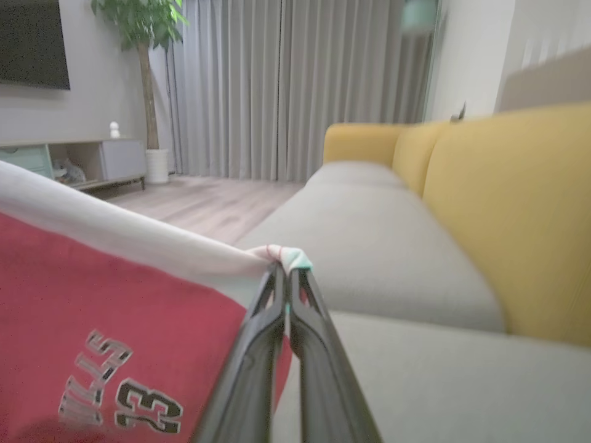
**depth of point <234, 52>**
3517 mm

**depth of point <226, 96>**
3647 mm

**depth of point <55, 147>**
2348 mm

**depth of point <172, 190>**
3015 mm

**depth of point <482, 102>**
1728 mm

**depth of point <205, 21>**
3491 mm

